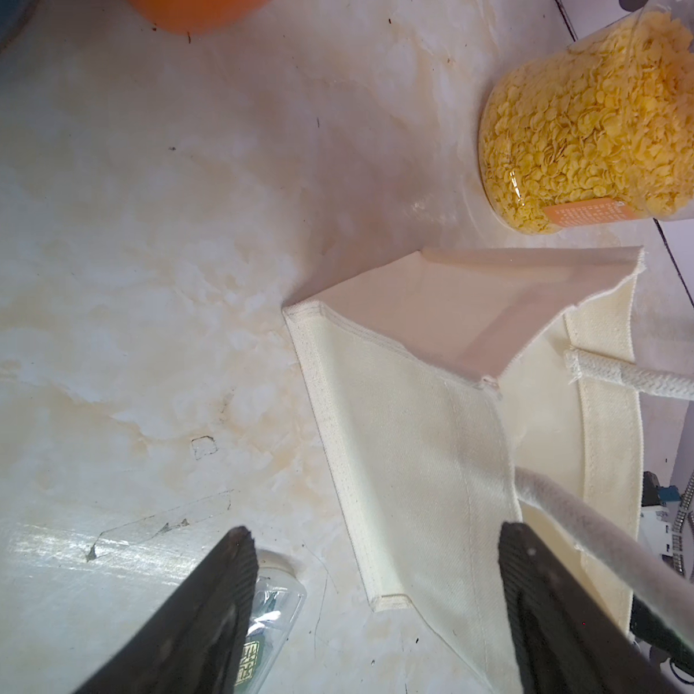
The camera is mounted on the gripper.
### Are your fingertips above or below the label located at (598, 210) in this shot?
In the shot, the fingertips are below the label located at (598, 210).

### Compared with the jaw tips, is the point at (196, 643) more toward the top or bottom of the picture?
The point at (196, 643) is closer to the bottom edge than the jaw tips.

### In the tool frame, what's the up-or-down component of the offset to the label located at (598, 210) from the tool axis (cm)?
3.3 cm up relative to the gripper axis.

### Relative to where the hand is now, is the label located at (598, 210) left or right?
Right, judging by the image.

